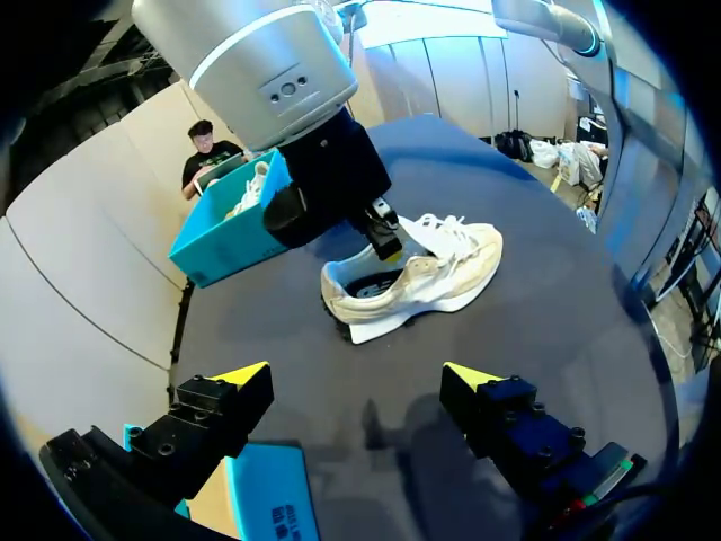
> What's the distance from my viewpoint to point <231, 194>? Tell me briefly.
Point <231, 194> is at a depth of 28.8 inches.
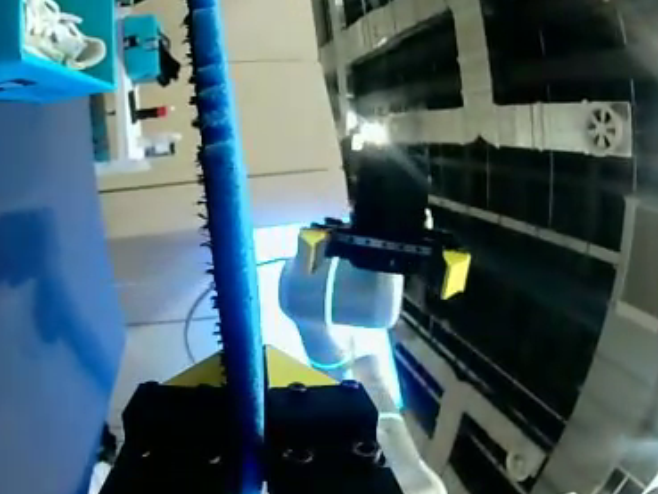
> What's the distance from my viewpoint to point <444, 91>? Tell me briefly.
Point <444, 91> is at a depth of 166.9 inches.
